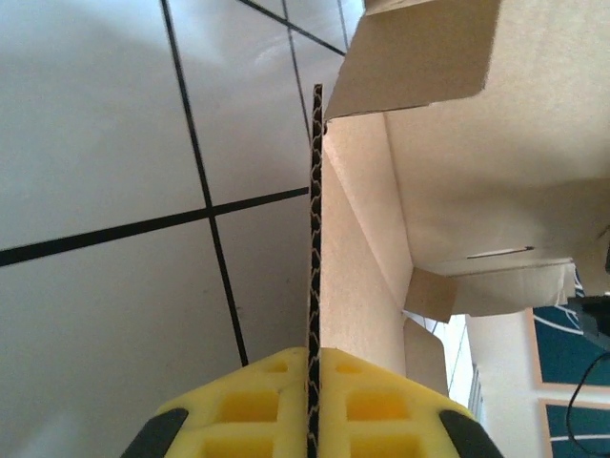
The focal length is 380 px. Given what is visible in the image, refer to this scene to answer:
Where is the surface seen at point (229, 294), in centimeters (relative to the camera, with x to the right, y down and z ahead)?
(-3.1, 2.6, 15.6)

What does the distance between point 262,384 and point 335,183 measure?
0.274 ft

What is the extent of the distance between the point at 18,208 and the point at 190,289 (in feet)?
0.198

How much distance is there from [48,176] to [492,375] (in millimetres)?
836

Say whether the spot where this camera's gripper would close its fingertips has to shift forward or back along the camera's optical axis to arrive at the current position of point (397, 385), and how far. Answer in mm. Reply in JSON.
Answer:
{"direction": "back", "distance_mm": 22}

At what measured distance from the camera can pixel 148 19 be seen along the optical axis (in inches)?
5.33

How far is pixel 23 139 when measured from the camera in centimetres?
9.6

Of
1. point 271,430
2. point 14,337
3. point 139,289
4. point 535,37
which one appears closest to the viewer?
point 271,430

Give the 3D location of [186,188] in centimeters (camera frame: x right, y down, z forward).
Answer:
(-4.4, -1.6, 14.2)

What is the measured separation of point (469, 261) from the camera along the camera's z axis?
1.068 ft

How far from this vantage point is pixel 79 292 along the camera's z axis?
0.341 feet

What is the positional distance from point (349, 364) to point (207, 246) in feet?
0.281

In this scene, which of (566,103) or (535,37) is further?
(566,103)

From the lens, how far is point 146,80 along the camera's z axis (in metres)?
0.132

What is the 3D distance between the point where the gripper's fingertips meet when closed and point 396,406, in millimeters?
29

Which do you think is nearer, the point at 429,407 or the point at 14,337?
the point at 429,407

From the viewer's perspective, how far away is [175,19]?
0.482ft

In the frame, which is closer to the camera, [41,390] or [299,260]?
[41,390]

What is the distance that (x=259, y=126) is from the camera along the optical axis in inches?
7.44

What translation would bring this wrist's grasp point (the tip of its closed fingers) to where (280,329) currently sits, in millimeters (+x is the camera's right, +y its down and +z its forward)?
(-12, 14, 91)

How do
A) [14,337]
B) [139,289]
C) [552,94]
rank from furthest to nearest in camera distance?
[552,94] → [139,289] → [14,337]

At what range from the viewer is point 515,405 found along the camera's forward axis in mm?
738

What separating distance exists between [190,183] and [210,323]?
0.178ft

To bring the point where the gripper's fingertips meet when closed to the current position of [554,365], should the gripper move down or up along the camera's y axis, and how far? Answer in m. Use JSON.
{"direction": "down", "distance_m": 0.215}

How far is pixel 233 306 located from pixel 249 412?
87mm

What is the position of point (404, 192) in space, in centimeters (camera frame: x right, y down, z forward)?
(6.8, -2.6, 25.1)

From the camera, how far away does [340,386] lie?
7.2 cm
